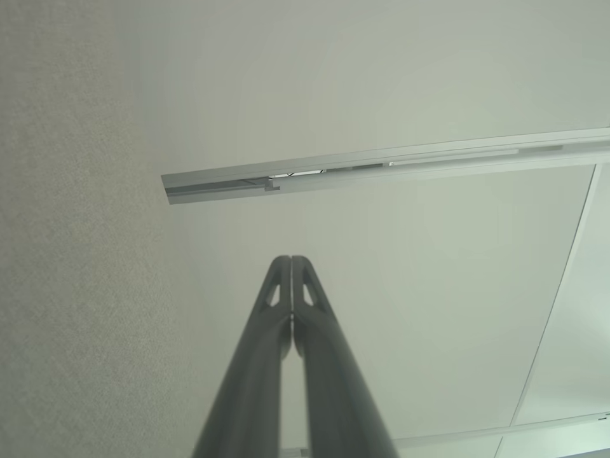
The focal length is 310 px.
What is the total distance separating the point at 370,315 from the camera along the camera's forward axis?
2.841ft

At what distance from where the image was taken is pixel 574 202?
77.6 cm

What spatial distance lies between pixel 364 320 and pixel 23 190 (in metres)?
0.830

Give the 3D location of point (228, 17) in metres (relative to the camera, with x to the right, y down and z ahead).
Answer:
(-0.139, -0.385, 0.568)

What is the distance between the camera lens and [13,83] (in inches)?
6.46

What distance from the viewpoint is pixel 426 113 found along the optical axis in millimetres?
662

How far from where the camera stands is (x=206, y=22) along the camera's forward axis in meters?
0.569

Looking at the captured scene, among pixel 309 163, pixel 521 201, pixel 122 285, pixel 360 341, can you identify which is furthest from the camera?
pixel 360 341

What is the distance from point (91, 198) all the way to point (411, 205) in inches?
26.33

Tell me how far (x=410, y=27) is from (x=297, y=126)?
10.94 inches

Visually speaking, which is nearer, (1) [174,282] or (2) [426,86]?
(1) [174,282]

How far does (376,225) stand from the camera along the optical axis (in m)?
0.763

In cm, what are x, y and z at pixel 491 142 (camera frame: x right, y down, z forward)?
(41.6, -19.2, 70.3)

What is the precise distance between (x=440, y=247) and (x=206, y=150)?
0.608 meters

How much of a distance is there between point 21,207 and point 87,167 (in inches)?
2.79

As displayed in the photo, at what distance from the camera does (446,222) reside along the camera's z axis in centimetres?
77.2

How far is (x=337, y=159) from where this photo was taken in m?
0.687

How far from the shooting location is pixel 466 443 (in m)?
1.143

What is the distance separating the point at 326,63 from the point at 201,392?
1.975ft

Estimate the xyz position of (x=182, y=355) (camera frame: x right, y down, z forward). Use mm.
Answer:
(-138, 143, 343)

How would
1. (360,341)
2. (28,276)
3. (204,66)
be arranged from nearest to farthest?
(28,276), (204,66), (360,341)

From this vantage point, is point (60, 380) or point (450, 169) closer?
point (60, 380)

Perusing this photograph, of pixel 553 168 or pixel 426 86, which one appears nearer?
pixel 426 86
